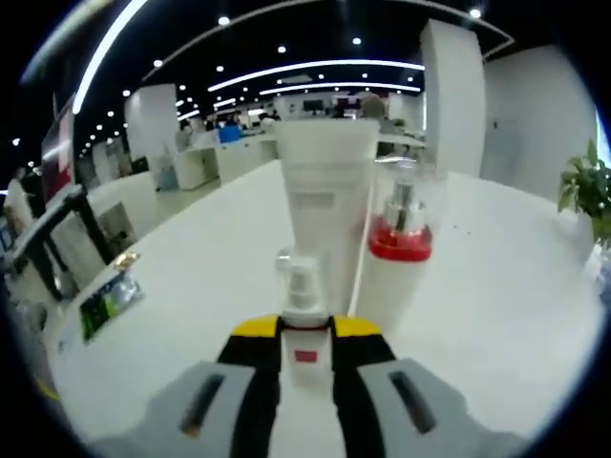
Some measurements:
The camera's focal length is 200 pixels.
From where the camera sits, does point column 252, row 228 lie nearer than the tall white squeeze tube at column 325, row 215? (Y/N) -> N
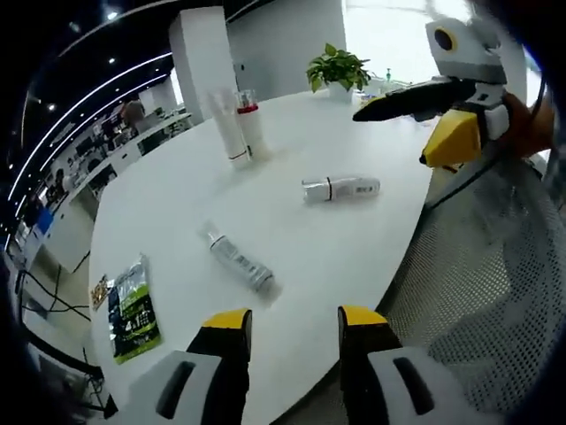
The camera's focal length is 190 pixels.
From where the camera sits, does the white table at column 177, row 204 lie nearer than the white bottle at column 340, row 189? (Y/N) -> N
